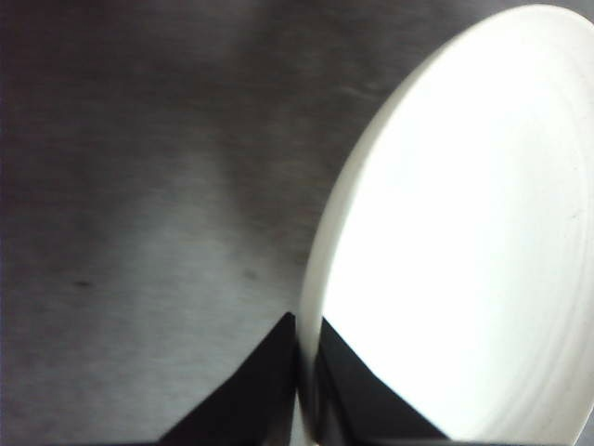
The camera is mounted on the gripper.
- Please report the distance between the lens and pixel (156,324). [centimeters] A rough figure will do. Don't use digits.
- Nineteen centimetres.
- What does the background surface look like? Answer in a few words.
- Dark, mottled grey surface
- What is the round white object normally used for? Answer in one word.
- Eating
- Distance, the white plate seen at (464,252) to pixel (156,324)? [centimeters] A rough figure will do. Don't use digits.
- Fourteen centimetres.
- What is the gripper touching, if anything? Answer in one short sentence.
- The gripper appears to be touching the rim of a white dish.
- Find the distance between the white plate seen at (464,252) and the camera. [centimeters] A rough figure will do. Don't use digits.
- Seventeen centimetres.
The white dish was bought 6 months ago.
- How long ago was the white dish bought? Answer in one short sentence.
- The white dish was bought 6 months ago.
